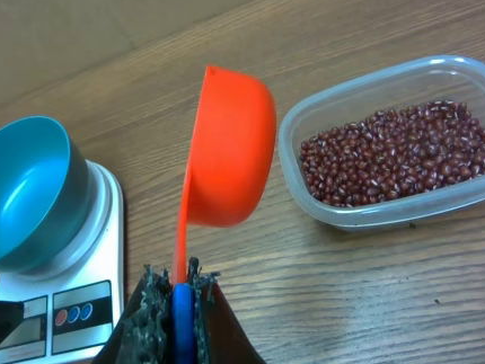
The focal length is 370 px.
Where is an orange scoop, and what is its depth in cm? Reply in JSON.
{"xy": [234, 131], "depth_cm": 12.0}
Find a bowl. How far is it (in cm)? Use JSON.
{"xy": [442, 77], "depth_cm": 28.2}
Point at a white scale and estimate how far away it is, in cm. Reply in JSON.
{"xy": [69, 291], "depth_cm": 35.7}
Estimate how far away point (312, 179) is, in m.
0.300
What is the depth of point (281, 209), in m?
0.343
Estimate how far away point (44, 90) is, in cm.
62.0
